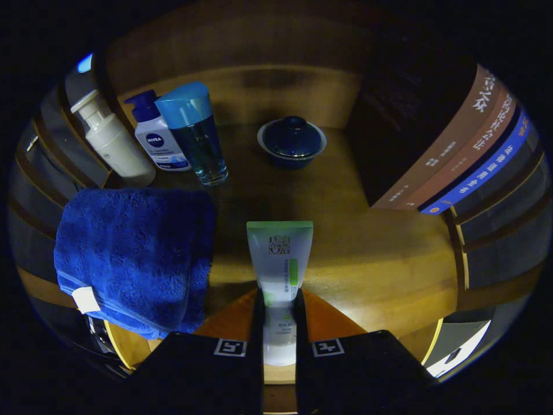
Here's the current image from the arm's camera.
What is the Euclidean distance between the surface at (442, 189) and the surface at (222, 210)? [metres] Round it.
0.25

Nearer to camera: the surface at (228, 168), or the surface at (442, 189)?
surface at (442, 189)

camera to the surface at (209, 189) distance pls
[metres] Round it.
0.22

